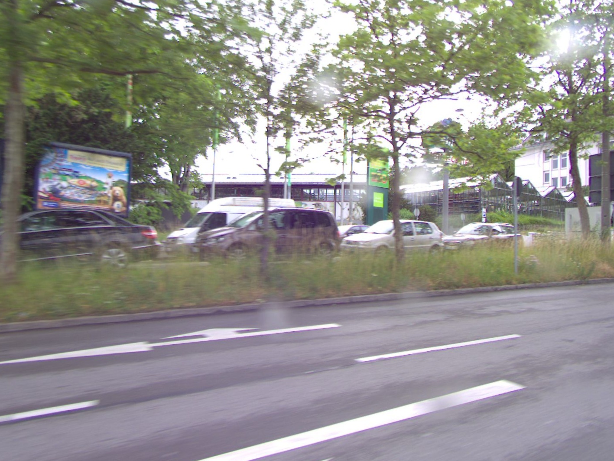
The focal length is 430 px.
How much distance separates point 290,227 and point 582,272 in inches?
394

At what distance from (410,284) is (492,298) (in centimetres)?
184

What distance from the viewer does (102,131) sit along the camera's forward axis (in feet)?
60.1

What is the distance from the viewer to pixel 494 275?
12478mm

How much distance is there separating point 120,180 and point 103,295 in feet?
43.1

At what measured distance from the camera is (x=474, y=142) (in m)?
12.1

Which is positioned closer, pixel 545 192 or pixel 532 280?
pixel 532 280

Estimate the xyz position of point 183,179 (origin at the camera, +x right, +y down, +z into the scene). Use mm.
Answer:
(-11785, -4606, 39813)

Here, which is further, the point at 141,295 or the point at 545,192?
the point at 545,192

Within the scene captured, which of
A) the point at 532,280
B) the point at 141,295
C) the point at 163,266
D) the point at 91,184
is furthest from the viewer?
the point at 91,184

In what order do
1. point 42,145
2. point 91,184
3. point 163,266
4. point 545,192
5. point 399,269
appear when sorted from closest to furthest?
point 163,266 → point 399,269 → point 42,145 → point 91,184 → point 545,192

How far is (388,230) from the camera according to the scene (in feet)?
37.5

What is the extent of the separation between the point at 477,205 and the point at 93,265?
42.1 metres

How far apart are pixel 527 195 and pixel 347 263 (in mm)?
46423

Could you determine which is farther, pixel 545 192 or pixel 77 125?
pixel 545 192

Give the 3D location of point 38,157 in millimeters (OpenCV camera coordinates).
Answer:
(-11080, -2881, 16947)

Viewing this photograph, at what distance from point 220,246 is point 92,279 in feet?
11.2

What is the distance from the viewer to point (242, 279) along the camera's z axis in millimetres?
9297

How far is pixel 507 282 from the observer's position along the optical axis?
12334 mm

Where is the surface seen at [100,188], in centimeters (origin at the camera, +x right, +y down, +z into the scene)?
(-922, -180, 1854)

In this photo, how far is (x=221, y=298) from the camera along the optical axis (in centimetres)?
822

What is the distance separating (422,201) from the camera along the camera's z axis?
43150 mm

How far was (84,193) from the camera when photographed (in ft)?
59.6
